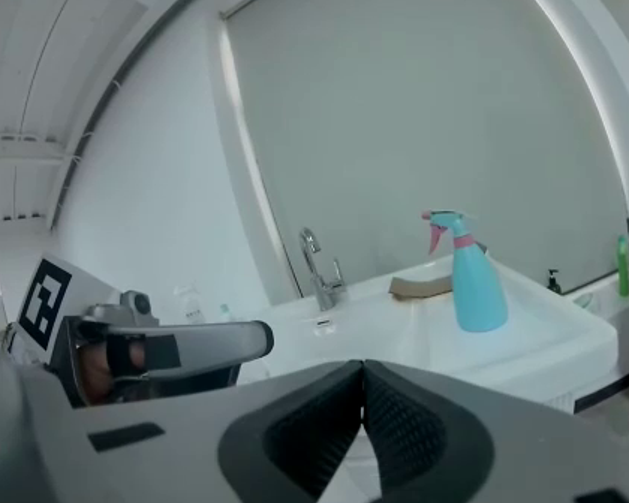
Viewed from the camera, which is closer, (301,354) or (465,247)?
(465,247)

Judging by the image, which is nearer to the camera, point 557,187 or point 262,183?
point 557,187

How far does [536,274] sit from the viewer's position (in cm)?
62.6

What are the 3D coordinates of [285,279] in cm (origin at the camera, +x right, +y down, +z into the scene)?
(-13.3, 12.5, 103.3)

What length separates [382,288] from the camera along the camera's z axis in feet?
2.187

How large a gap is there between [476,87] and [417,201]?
537 millimetres

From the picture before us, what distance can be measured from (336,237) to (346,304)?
34.0 centimetres

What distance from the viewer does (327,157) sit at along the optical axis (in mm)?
907

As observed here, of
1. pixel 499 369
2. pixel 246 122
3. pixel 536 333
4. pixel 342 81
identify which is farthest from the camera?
pixel 246 122

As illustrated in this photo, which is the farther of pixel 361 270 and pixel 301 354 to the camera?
pixel 361 270

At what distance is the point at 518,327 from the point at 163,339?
39.3 centimetres

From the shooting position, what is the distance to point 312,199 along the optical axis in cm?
96.0

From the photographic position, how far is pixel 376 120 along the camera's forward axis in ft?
2.629

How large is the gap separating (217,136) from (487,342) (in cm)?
110.6

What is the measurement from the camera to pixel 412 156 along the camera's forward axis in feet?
2.522

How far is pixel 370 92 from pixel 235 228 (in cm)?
77.6

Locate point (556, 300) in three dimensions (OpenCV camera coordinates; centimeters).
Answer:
(34.3, 7.4, 20.9)

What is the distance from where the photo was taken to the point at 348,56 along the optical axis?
0.800 meters

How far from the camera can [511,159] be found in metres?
0.613

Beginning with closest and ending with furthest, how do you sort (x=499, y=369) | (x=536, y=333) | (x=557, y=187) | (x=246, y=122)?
1. (x=499, y=369)
2. (x=536, y=333)
3. (x=557, y=187)
4. (x=246, y=122)

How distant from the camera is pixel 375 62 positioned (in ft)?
2.494

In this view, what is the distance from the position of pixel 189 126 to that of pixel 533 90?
1.514 meters

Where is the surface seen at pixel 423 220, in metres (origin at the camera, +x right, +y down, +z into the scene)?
(0.411, -0.119, 0.790)
